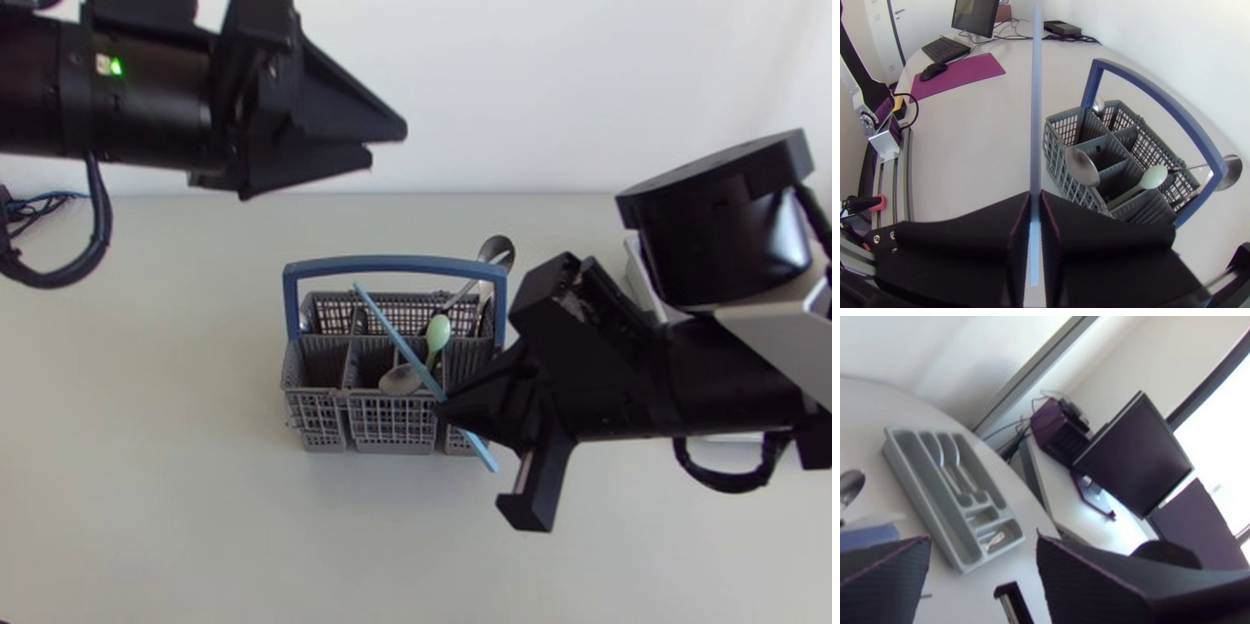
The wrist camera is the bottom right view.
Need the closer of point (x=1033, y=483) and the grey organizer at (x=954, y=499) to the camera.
grey organizer at (x=954, y=499)
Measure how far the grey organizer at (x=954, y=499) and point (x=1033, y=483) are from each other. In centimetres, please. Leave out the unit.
72.6
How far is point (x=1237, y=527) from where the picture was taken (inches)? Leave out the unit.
82.7
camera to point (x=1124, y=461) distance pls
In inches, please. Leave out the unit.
55.7
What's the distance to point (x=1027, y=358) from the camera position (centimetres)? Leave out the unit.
138.2
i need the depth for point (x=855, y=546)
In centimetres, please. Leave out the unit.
20.7
